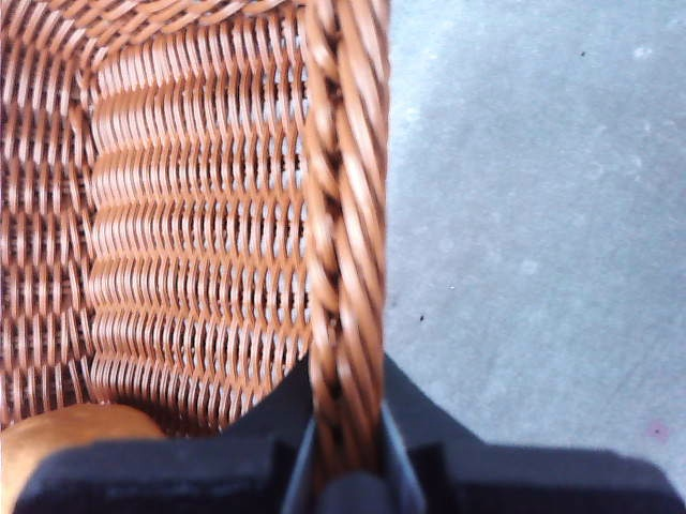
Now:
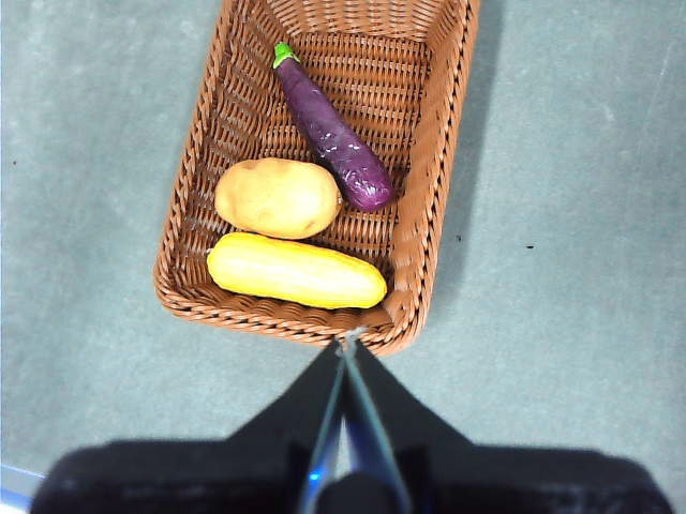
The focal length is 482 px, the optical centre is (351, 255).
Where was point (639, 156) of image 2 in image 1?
out of view
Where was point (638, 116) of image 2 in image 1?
out of view
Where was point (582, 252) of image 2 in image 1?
out of view
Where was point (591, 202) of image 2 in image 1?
out of view
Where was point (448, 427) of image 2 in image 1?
on the gripper
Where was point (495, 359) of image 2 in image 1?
out of view
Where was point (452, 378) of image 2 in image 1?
out of view
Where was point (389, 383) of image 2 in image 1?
on the gripper
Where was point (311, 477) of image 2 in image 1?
on the gripper
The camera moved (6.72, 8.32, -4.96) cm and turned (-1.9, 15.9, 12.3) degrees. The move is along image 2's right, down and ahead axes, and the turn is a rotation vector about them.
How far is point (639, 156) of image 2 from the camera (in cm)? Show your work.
In image 1: out of view, so can't triangulate
Depth ~ 37.1 cm
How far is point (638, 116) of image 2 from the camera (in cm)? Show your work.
In image 1: out of view, so can't triangulate
Depth ~ 37.7 cm
